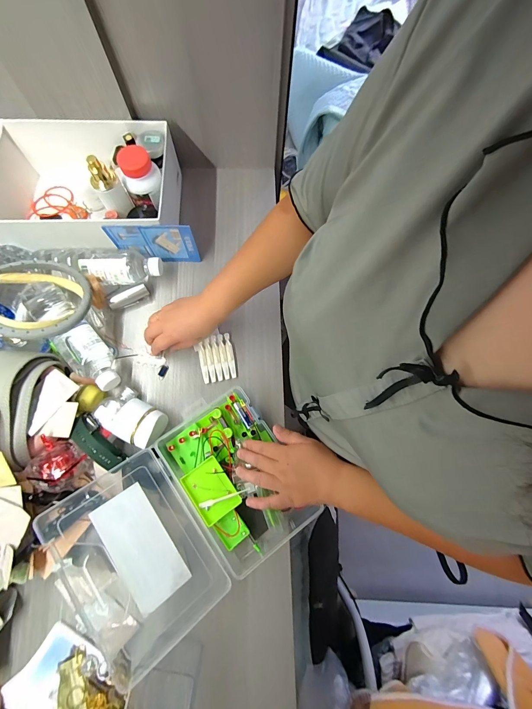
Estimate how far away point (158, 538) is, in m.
0.406
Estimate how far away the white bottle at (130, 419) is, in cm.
47.7
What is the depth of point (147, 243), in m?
0.527
